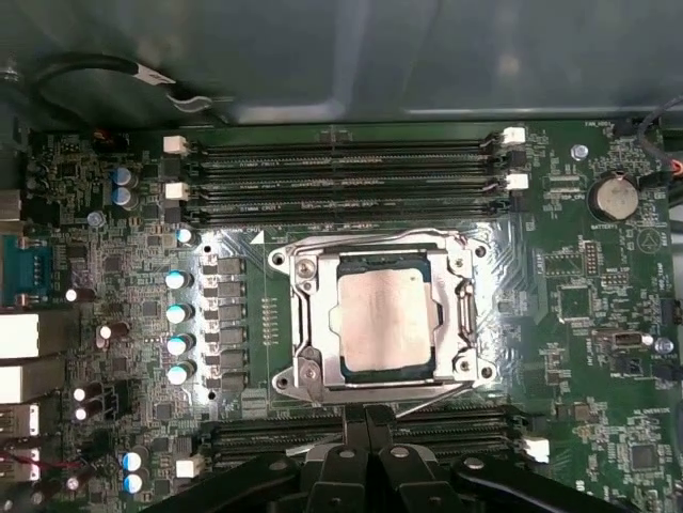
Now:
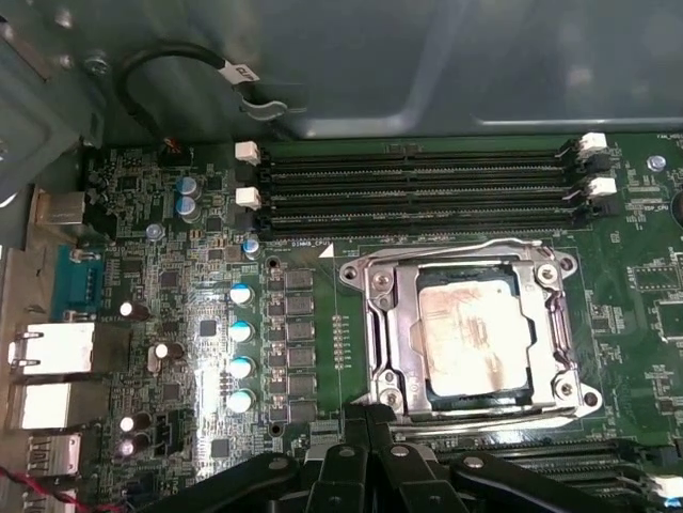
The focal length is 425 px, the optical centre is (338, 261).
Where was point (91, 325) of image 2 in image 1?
[36, 316]
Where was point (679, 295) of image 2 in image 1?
[581, 280]
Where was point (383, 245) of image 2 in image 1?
[310, 232]
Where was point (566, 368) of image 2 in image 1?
[467, 346]
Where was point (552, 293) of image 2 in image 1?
[462, 280]
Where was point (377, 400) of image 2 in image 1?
[298, 373]
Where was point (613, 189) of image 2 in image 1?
[525, 185]
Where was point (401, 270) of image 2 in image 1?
[324, 259]
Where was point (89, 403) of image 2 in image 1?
[44, 378]
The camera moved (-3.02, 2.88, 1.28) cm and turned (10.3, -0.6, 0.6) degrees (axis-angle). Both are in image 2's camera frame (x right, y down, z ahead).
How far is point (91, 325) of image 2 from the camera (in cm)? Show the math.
Match in image 1: (36, 316)
Lens distortion: small
Without the rotation = (36, 316) rotated by (-10.3, 0.6, -0.6) degrees = (31, 399)
Shift in y = 399 - 325 = 74 px
Pixels from centre = 399 - 261 = 138 px
Depth = (focal length * move down - pixels from centre * move ahead) / shift = (425 * 2.88 - 138 * 1.28) / 74 = (1224 - 176.64) / 74 = 1047.36 / 74 = 14.2 cm
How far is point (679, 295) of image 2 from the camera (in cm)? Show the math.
Match in image 1: (581, 280)
Lens distortion: small
Without the rotation = (581, 280) rotated by (-10.3, 0.6, -0.6) degrees = (594, 356)
Shift in x = 594 - 679 = -85 px
Pixels from centre = 594 - 338 = 256 px
Depth = (focal length * move right - pixels from centre * move ahead) / shift = (425 * (-3.02) - 256 * 1.28) / (-85) = (-1283.5 - 327.68) / (-85) = -1611.18 / (-85) = 19.0 cm
